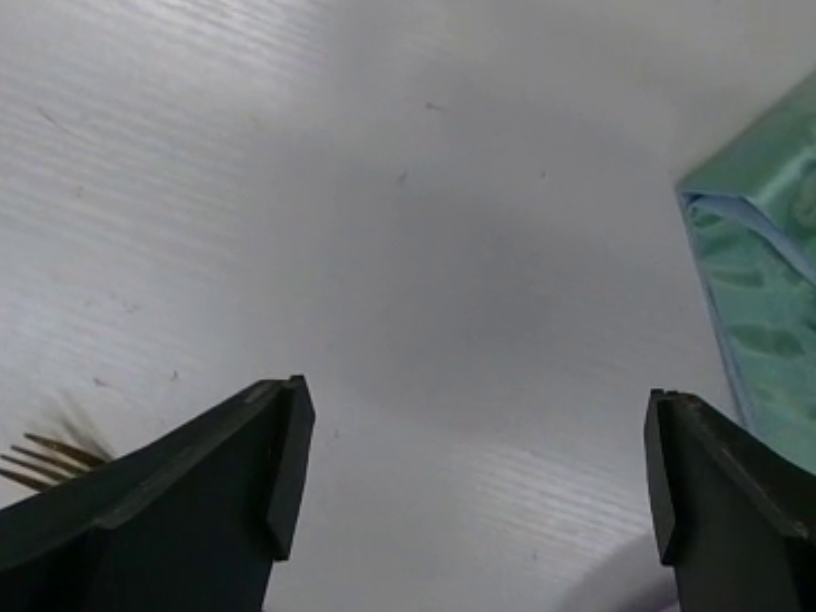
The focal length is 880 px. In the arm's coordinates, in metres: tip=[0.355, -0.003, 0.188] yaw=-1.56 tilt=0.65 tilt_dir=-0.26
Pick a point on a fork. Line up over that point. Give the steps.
Fork: at (48, 465)
Where the gripper would land: (398, 230)
Offset right in the picture ≈ -0.129 m
Offset up in the picture ≈ -0.083 m
Picture right, in the arm's axes = (cos(yaw), sin(yaw)) = (cos(-1.56), sin(-1.56)) = (0.011, -1.000)
Picture up, in the arm's axes = (-sin(yaw), cos(yaw)) = (1.000, 0.011)
Move = offset right × picture right + offset up × picture up = -0.129 × (0.011, -1.000) + (-0.083) × (1.000, 0.011) = (-0.084, 0.128) m
Goal = tip + move = (0.355, -0.003) + (-0.084, 0.128) = (0.271, 0.125) m
Length of the move = √((-0.084)² + 0.128²) = 0.153 m
Already lined up (within 0.02 m)? 0.153 ≥ 0.02, so no
